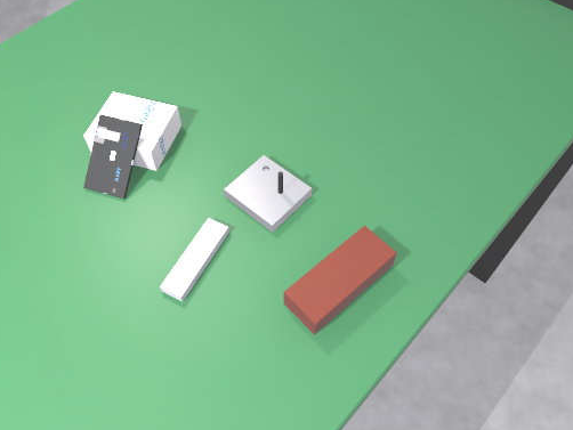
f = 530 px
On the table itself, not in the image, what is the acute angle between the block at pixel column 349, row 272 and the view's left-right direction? 43°
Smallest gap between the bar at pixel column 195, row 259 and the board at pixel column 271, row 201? 3 centimeters
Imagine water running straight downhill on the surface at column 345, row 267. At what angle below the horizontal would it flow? 0°
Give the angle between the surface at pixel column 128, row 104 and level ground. 0°
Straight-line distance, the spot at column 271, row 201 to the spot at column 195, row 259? 10 centimeters
